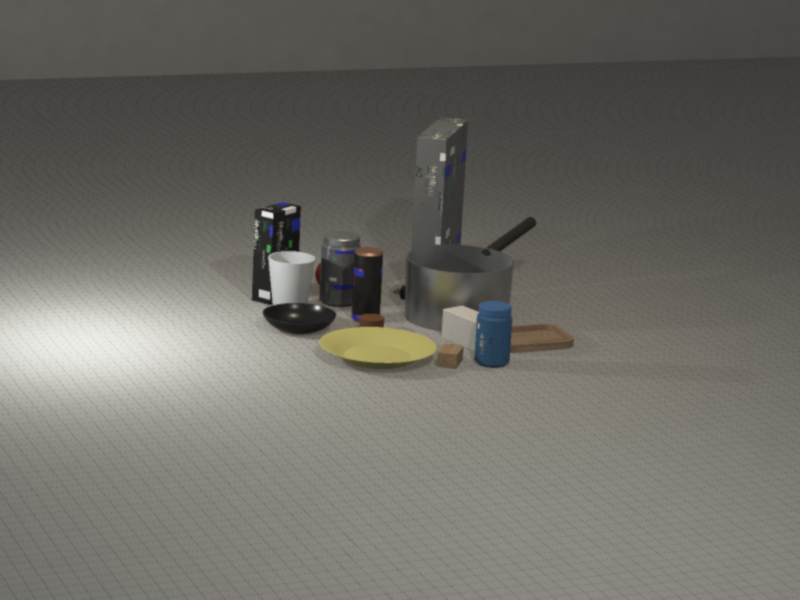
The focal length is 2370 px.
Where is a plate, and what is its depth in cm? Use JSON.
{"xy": [377, 346], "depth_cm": 421.7}
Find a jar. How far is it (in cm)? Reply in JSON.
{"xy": [337, 268], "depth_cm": 442.6}
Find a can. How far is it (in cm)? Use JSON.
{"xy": [367, 282], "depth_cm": 433.5}
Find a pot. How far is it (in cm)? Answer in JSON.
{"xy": [458, 277], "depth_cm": 430.0}
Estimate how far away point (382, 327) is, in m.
4.258
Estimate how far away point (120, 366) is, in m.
4.048
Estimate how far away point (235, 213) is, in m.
5.089
